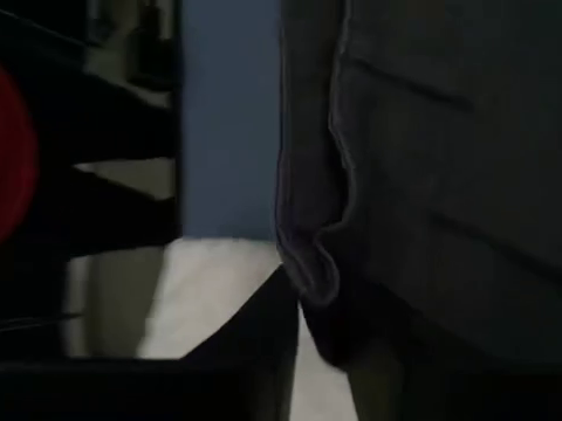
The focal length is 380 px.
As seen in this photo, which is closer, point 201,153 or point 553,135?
point 553,135

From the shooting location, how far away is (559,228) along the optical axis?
0.172 meters

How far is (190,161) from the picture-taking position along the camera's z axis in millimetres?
368

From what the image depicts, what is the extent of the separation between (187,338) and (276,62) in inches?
8.63

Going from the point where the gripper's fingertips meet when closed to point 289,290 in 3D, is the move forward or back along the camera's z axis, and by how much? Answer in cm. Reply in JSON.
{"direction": "back", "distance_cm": 2.5}

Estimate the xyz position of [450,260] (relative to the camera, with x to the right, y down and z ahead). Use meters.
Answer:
(0.076, 0.022, 0.171)

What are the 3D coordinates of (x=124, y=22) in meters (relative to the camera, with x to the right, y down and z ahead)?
(-0.824, -0.990, 1.981)

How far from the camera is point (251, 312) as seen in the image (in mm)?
73

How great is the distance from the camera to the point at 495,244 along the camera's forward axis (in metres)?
0.176

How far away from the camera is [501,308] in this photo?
162 mm

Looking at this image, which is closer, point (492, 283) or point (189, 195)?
point (492, 283)

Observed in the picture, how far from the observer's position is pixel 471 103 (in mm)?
198

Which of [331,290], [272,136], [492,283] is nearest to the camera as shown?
[331,290]

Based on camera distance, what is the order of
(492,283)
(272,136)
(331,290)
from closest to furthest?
(331,290) < (492,283) < (272,136)

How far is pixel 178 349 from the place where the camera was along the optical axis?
22.6 centimetres

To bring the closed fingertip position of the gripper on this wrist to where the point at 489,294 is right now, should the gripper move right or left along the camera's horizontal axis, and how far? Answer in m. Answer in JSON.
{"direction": "right", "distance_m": 0.081}

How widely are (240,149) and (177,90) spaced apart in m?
0.111

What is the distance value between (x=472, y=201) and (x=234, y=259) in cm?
13.3

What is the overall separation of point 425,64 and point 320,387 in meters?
0.175

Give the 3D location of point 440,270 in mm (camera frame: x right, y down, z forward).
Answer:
(71, 27, 168)

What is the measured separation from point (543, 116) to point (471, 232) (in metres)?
0.068

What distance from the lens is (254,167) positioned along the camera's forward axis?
0.318 meters

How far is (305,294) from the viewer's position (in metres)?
0.093

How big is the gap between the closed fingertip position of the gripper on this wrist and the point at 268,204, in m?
0.200

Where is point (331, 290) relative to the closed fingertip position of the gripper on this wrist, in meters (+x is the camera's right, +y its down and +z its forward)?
(0.003, 0.001, -0.016)

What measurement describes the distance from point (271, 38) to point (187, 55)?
106 millimetres

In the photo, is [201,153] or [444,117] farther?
[201,153]
